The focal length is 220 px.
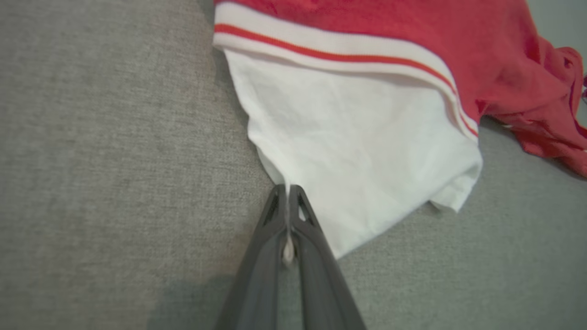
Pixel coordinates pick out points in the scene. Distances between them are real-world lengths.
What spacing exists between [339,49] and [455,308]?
0.14 meters

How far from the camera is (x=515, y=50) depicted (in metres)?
0.13

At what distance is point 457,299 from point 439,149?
8.3 centimetres

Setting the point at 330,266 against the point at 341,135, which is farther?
the point at 341,135

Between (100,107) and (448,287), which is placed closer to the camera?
(100,107)

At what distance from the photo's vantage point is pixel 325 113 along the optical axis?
0.11 metres

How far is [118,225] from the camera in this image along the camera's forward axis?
0.08 meters

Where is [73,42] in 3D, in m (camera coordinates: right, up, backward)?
(-0.097, 0.058, -0.092)

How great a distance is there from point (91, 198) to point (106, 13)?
9.2 centimetres

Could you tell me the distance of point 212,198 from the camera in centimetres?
9.2

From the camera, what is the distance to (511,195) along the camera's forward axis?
0.535 ft

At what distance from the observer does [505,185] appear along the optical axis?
164 mm

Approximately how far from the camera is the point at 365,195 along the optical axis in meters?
0.10

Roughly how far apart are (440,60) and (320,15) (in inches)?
2.49

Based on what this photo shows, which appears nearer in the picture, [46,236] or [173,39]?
[46,236]

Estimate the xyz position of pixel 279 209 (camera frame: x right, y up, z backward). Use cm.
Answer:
(-0.5, -1.3, -8.4)

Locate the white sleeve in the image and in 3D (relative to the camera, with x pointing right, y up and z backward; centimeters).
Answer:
[358, 137], at (3.1, 1.8, -10.6)

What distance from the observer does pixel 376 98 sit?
0.358 ft
